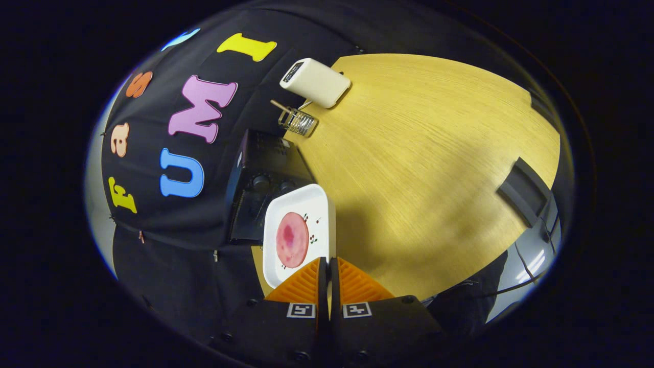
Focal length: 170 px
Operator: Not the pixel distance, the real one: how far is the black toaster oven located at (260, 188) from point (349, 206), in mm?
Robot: 198 mm.
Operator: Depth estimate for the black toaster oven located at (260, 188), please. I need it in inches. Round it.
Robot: 14 in.
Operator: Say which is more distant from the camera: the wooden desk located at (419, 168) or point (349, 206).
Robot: Point (349, 206).
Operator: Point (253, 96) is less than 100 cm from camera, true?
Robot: Yep.
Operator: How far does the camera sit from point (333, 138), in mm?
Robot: 434 mm.
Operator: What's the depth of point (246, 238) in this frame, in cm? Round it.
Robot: 46 cm.
